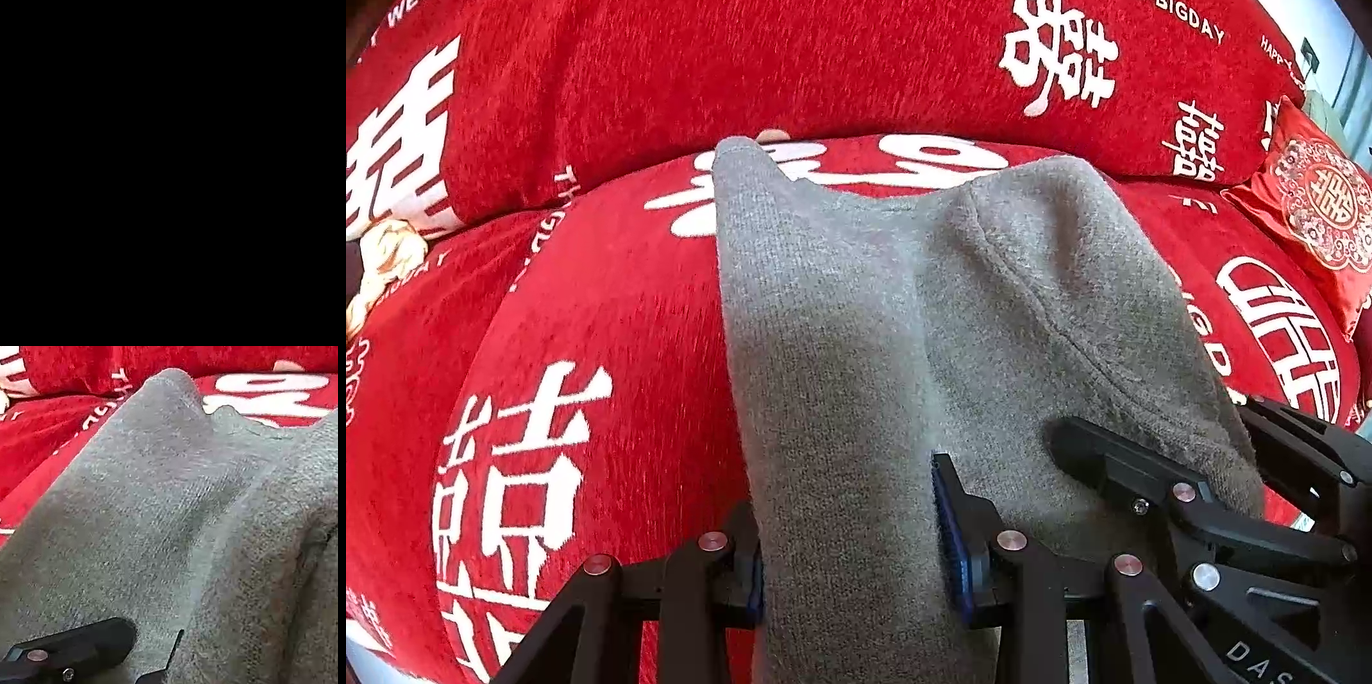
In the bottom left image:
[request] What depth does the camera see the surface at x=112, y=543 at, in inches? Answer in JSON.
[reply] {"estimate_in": 6.6}
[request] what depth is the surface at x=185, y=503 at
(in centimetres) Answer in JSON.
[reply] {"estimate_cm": 18.2}
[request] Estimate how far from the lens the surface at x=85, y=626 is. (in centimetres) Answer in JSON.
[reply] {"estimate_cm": 13.7}
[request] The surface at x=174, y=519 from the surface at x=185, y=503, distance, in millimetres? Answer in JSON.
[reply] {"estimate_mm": 11}
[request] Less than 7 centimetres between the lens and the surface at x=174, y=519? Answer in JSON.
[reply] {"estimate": false}
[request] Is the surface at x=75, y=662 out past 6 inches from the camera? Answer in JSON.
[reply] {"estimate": false}
